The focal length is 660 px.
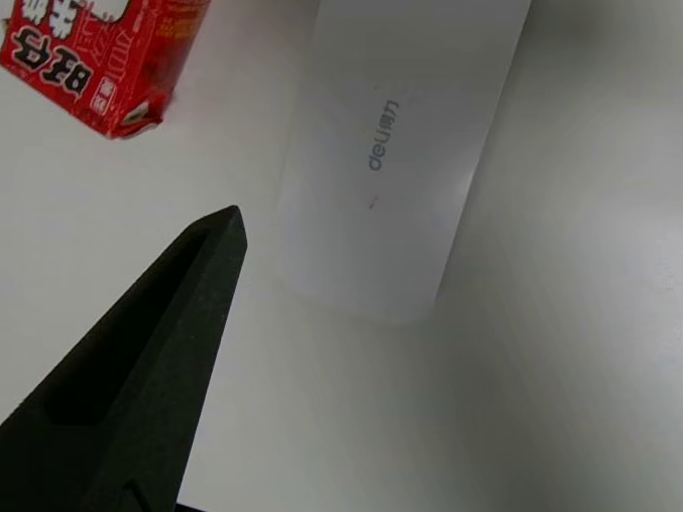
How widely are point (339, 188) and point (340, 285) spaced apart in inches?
1.55

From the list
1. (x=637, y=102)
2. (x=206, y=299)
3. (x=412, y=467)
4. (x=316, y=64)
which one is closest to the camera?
(x=206, y=299)

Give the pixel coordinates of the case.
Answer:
(403, 115)

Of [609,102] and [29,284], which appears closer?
[609,102]

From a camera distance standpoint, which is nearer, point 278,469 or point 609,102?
point 609,102

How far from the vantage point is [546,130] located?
0.737ft

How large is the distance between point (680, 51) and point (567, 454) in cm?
15.9

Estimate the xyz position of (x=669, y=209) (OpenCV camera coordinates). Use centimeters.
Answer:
(11.6, -1.7, 21.8)

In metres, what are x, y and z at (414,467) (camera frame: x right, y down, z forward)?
(0.032, 0.091, 0.281)

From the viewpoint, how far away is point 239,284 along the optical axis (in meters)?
0.280

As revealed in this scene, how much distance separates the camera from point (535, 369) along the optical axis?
0.251 meters

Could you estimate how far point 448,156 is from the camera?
9.39 inches

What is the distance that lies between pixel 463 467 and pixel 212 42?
0.197m

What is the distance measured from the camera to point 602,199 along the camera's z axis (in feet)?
0.737

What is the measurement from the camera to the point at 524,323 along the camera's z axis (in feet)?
0.811

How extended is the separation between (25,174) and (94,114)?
0.276 feet

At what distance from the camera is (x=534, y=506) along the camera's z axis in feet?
0.879

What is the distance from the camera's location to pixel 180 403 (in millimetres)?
100
